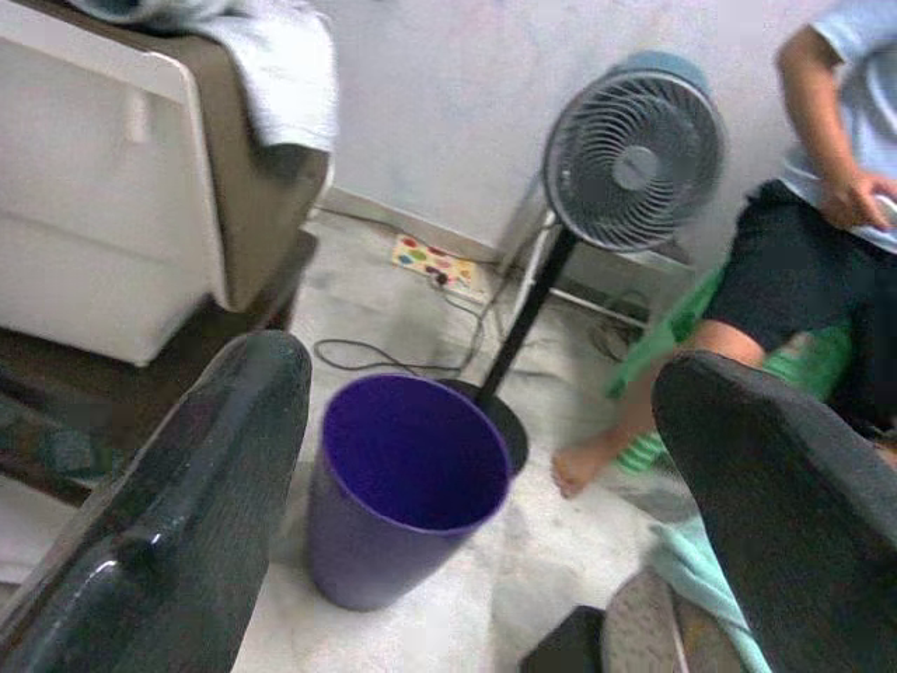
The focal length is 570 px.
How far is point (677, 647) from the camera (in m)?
0.64
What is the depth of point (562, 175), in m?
0.86
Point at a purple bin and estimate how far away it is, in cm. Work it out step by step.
Location: (437, 466)
Endpoints: (388, 603), (429, 381)
Size in the image = √((429 − 388)² + (603 − 381)²) = 226 px
Actual size ≈ 34.6 cm
Distance from the camera = focal length × actual size ÷ size in the image = 570 × 34.6 ÷ 226 = 87.3 cm
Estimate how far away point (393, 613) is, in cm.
92.3
